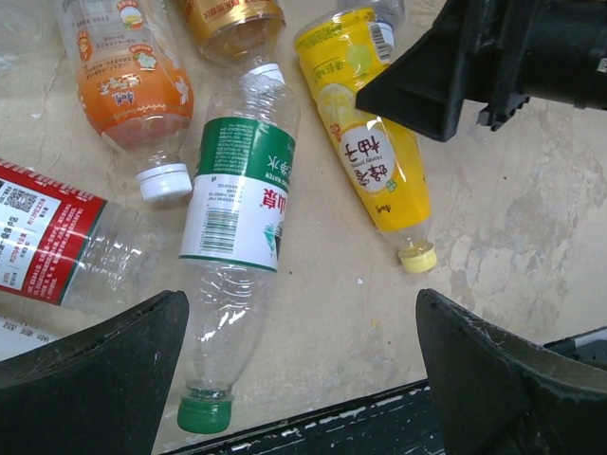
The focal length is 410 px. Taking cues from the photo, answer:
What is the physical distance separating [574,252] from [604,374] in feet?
1.74

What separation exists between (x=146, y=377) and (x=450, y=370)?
84 mm

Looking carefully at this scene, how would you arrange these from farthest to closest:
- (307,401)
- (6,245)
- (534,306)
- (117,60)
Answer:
(534,306), (307,401), (117,60), (6,245)

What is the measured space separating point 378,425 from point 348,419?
0.03 metres

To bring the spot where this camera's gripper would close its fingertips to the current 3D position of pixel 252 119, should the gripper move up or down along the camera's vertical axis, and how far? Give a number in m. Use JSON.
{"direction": "up", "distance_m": 0.093}

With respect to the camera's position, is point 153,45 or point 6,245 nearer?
point 6,245

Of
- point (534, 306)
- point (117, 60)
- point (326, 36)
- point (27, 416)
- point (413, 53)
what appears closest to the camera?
point (27, 416)

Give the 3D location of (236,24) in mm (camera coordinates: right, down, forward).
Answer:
(-43, -132, 268)

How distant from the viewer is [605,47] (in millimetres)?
207

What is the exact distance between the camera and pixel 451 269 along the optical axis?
0.41 metres

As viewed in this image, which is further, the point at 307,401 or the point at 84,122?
the point at 307,401

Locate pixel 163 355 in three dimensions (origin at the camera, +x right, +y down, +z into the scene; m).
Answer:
(-0.043, 0.040, 0.127)

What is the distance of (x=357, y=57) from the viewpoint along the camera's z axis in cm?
29.6

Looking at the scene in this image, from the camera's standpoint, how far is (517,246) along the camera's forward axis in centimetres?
45.9

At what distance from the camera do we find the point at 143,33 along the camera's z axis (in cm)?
23.2

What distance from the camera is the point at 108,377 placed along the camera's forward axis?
9.4 cm

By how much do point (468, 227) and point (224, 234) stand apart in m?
0.29

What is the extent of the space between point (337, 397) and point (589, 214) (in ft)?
1.47

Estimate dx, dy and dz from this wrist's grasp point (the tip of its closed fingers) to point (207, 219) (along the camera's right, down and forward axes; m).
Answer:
(-0.056, -0.030, 0.099)

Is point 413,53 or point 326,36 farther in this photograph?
point 326,36

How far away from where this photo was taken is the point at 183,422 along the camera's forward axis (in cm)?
24.1

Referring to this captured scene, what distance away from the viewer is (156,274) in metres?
0.28

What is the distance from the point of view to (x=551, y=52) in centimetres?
22.1

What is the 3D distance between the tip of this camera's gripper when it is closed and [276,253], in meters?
0.12

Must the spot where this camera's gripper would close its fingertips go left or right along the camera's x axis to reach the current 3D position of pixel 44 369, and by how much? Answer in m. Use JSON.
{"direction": "left", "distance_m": 0.048}

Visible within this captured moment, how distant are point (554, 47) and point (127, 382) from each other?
257 mm

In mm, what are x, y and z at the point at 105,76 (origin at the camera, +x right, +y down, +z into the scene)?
(-106, -82, 224)
